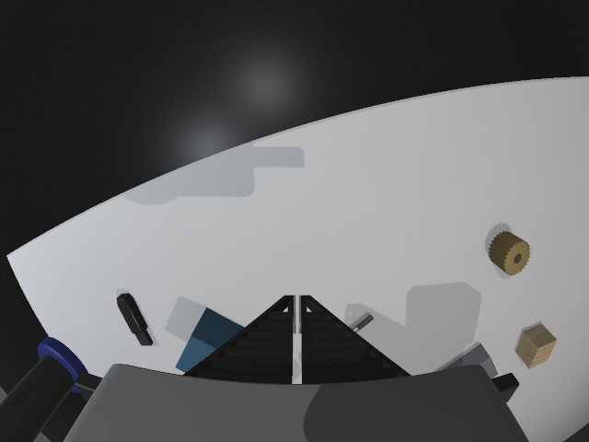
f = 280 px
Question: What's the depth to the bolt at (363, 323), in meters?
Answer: ~0.205 m

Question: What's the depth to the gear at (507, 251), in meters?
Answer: ~0.164 m

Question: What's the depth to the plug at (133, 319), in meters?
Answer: ~0.209 m

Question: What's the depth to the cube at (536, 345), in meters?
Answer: ~0.187 m

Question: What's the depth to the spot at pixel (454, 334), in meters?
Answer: ~0.213 m

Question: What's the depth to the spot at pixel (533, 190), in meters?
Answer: ~0.171 m

